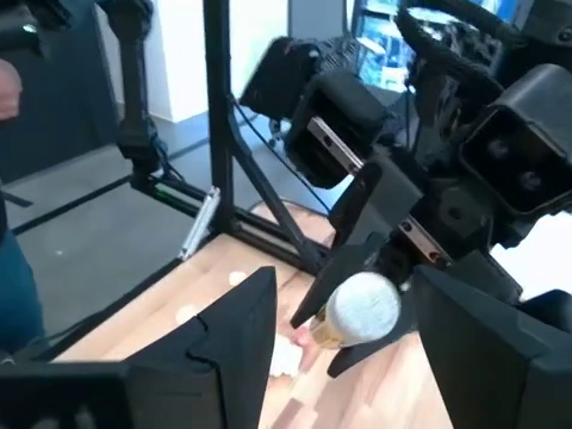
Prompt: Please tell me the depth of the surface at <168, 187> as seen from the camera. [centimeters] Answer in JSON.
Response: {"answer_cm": 92.3}

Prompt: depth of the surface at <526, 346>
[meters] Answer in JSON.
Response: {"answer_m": 0.059}

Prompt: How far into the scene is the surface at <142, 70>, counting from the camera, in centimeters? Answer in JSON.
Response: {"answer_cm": 79.5}

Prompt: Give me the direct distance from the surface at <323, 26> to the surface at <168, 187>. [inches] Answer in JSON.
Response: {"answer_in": 81.6}

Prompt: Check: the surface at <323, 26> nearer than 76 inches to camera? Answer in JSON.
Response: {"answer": false}

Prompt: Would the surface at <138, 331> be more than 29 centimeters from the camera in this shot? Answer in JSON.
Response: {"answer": true}

